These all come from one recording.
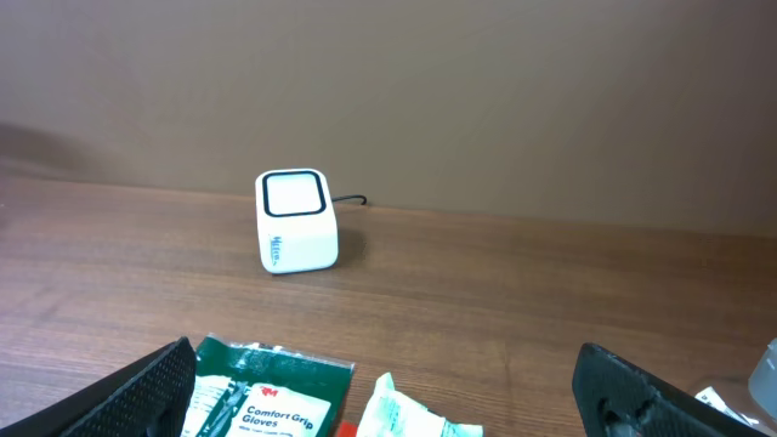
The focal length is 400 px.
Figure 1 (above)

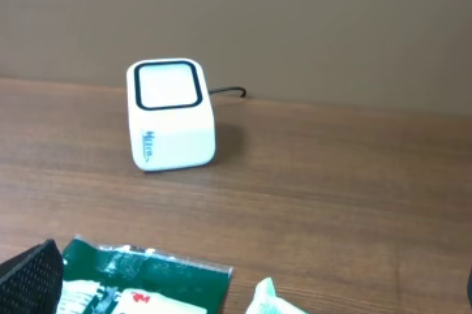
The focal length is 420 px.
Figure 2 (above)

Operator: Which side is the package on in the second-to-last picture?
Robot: Left.
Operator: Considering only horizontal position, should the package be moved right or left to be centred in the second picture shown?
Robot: Right.
